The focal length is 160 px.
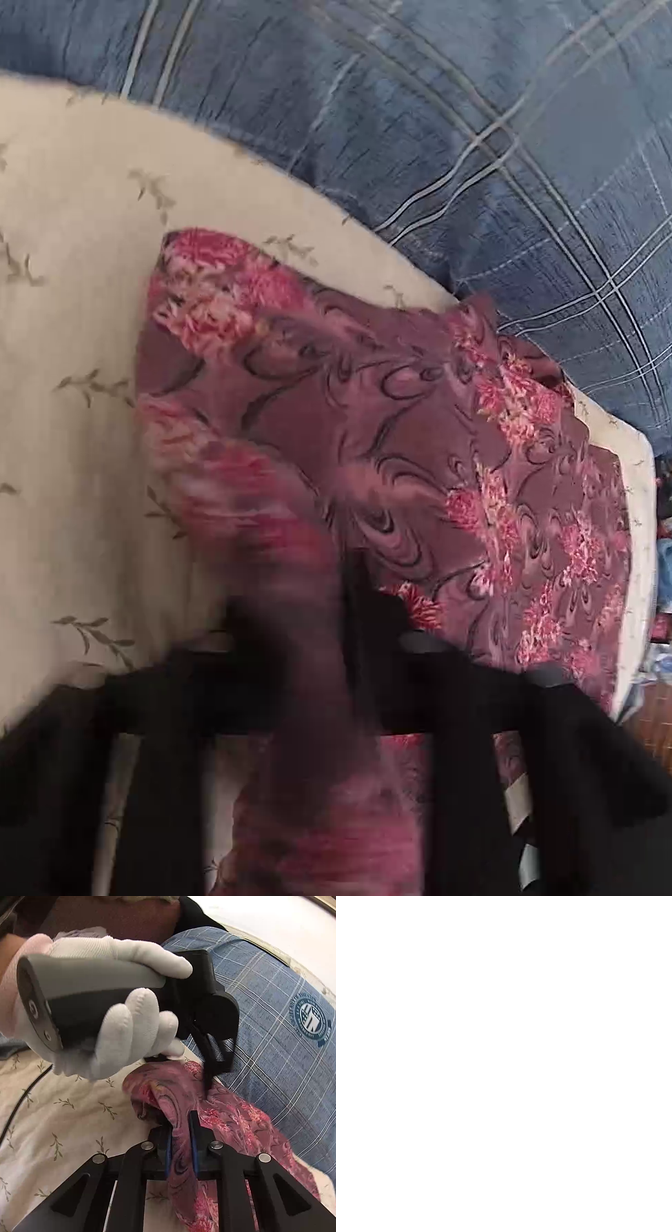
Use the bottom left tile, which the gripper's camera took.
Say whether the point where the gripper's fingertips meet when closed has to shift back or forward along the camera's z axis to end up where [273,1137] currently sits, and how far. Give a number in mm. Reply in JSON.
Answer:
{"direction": "forward", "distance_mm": 100}

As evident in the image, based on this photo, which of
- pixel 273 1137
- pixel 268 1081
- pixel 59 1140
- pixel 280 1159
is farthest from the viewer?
pixel 268 1081

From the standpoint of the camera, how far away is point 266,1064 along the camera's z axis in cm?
33.2

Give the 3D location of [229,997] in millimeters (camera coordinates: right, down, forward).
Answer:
(42, -47, 100)

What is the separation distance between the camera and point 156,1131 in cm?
9.5

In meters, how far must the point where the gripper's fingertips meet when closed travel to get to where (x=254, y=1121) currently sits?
0.19

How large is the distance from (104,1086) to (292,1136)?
447 mm

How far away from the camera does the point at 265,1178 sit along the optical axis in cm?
4.5

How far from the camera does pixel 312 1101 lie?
0.28m

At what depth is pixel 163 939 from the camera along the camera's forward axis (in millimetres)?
492

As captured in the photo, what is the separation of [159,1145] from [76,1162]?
0.09 m

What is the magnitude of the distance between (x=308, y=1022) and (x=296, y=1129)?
296 mm

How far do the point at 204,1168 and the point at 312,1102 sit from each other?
42.2 centimetres

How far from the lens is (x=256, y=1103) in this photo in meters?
0.33

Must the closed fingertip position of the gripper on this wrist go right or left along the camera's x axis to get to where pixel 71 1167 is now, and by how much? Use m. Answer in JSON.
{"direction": "left", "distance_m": 0.092}

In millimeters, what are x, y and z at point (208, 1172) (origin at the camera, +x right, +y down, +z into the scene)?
(19, 51, 60)

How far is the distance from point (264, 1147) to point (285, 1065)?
223mm

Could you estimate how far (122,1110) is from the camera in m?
0.16

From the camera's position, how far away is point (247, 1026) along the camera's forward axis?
0.35 metres

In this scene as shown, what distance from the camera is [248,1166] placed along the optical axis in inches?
2.29

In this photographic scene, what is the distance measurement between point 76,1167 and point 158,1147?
0.280ft

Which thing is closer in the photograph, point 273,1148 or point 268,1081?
point 273,1148

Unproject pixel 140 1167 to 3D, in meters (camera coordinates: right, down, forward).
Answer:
(-0.014, 0.047, 0.061)

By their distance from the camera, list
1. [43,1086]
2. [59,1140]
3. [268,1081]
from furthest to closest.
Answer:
[268,1081], [43,1086], [59,1140]

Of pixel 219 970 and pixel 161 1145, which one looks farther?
pixel 219 970

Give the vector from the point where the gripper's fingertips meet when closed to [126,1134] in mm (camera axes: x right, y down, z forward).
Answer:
(-51, 25, 15)

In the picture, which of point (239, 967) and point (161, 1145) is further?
point (239, 967)
